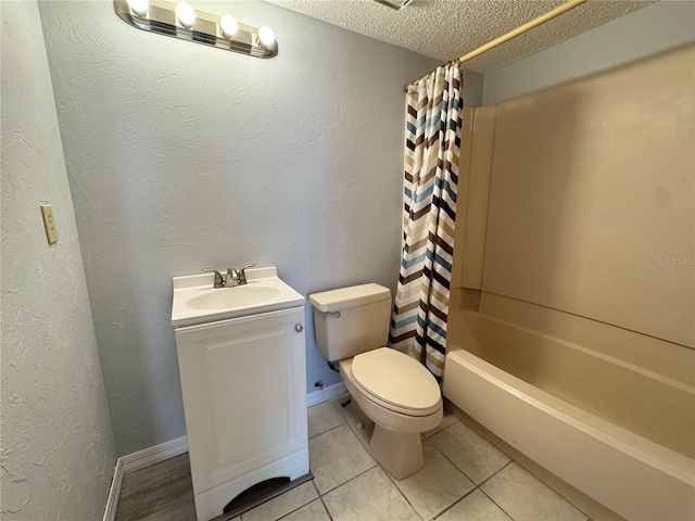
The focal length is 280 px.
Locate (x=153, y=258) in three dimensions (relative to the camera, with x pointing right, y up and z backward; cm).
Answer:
(-85, 1, -124)

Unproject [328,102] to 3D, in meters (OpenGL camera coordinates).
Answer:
(-0.10, 0.83, -1.49)

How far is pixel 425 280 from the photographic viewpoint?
5.30 feet

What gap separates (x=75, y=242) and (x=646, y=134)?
8.23 ft

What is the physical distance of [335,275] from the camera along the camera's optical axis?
1686mm

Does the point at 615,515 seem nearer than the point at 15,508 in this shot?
No

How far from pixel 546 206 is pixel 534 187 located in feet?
0.47

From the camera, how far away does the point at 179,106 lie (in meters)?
1.19

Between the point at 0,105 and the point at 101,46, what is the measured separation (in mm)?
611

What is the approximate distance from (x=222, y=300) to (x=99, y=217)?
0.57 metres

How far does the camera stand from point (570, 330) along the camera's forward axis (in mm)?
1688

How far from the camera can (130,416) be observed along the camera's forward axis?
1.31 metres

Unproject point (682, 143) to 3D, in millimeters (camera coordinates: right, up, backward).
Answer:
(1479, 516, -1256)

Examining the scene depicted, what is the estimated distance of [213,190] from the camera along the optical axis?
4.26 feet

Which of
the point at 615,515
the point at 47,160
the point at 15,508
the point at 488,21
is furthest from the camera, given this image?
the point at 488,21

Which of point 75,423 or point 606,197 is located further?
point 606,197

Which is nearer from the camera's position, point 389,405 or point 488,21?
point 389,405

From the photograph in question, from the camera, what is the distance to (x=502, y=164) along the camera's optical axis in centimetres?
192

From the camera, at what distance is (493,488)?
1265 millimetres

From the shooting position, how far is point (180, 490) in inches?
49.6

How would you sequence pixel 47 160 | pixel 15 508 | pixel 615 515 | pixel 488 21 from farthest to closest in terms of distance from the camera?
pixel 488 21
pixel 615 515
pixel 47 160
pixel 15 508

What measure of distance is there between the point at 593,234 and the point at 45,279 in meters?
2.33

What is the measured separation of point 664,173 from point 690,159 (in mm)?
88
